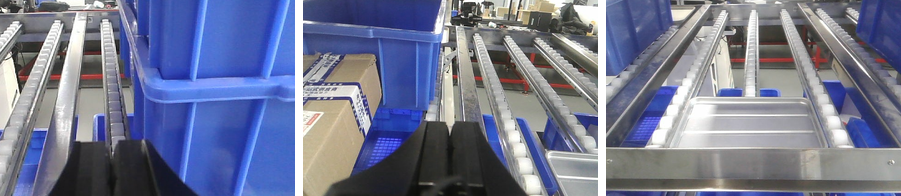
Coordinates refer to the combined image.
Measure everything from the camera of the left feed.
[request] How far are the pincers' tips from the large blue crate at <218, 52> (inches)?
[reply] 6.8 inches
